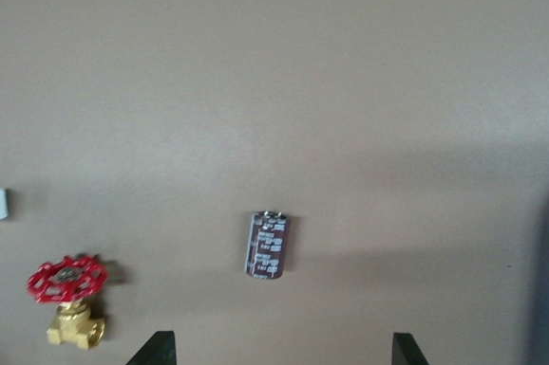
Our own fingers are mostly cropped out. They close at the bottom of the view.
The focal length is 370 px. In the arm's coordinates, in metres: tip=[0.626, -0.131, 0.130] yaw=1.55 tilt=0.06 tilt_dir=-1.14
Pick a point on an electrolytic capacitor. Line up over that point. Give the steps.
Electrolytic capacitor: pixel (269, 232)
Spot straight below the gripper: (302, 271)
Error right in the picture ≈ -0.022 m
Error up in the picture ≈ 0.038 m
Picture right, in the arm's axes = (cos(yaw), sin(yaw)) = (cos(1.55), sin(1.55)) = (0.021, 1.000)
Picture up, in the arm's axes = (-sin(yaw), cos(yaw)) = (-1.000, 0.021)
Move = error right × picture right + error up × picture up = -0.022 × (0.021, 1.000) + 0.038 × (-1.000, 0.021) = (-0.038, -0.021) m
Goal = tip + move = (0.626, -0.131) + (-0.038, -0.021) = (0.588, -0.152) m
Length of the move = √((-0.038)² + (-0.021)²) = 0.043 m
Already lined up (within 0.02 m)? 0.043 ≥ 0.02, so no
